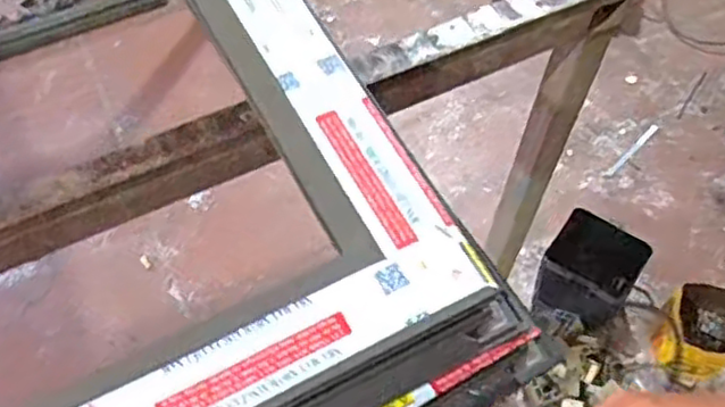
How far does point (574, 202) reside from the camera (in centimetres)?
151.4

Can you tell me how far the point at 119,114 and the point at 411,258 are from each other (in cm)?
135.7

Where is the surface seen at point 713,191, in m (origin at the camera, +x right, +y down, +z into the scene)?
(0.736, -0.025, 1.613)

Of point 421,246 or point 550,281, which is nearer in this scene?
point 421,246

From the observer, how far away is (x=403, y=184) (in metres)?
0.512

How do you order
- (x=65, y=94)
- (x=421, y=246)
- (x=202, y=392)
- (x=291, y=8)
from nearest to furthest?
(x=202, y=392) < (x=421, y=246) < (x=291, y=8) < (x=65, y=94)

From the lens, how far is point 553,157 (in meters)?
0.942

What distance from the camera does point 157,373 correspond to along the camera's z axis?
444 millimetres

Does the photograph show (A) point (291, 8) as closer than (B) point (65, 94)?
Yes

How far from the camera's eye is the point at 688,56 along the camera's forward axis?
178.1 centimetres

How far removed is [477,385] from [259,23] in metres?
0.312

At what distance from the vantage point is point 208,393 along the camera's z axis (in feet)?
1.439

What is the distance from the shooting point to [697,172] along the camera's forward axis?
1632mm

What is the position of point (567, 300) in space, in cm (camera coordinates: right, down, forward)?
(37.6, 17.8, 140.9)

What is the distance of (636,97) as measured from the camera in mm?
1721

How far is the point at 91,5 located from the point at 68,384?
961 mm

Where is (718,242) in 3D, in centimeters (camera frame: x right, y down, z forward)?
(71.6, 7.9, 154.4)

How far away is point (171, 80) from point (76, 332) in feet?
1.981

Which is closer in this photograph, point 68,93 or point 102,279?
point 102,279

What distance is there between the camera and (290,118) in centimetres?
54.1

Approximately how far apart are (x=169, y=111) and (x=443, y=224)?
1291mm

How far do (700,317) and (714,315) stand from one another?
2.3 cm

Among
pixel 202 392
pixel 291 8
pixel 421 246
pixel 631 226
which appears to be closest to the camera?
pixel 202 392
